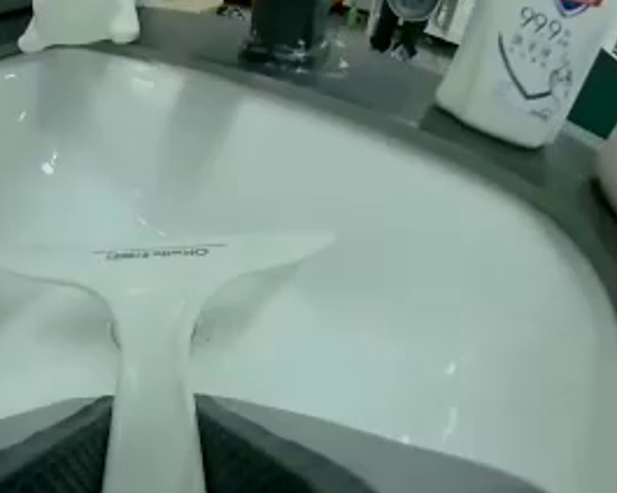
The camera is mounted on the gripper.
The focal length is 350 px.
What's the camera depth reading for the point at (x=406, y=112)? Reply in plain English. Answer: 17.1 centimeters.
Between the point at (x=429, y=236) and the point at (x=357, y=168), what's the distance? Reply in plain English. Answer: Around 4.5 centimeters.
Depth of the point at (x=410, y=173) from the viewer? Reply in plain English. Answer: Looks like 16.6 centimeters.
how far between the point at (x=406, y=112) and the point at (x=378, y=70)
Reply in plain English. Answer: Estimated: 4.1 centimeters.
